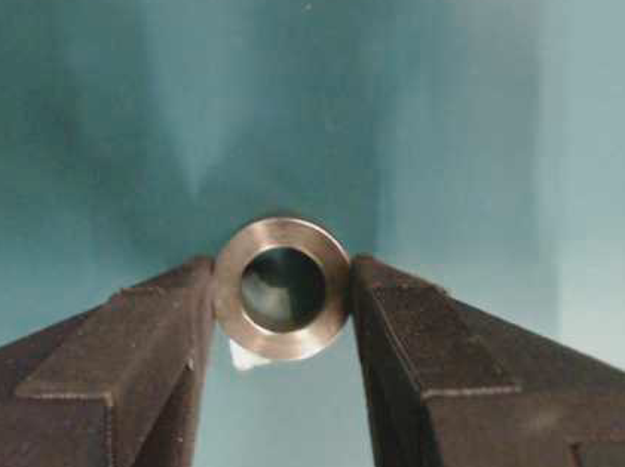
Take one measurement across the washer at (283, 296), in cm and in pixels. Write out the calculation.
Real size ≈ 2.5 cm
Opposite edges: (269, 219), (295, 359)
Size in the image = √((295 - 269)² + (359 - 219)²) = 142 px
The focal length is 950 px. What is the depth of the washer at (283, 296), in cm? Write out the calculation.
Depth = focal length · real size / size in the image = 950 · 2.5 / 142 = 16.7 cm
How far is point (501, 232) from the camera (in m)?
0.157
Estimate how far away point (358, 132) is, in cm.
15.4
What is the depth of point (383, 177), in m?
0.156
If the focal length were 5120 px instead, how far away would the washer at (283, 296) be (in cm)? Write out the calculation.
Depth = focal length · real size / size in the image = 5120 · 2.5 / 142 = 90.1 cm
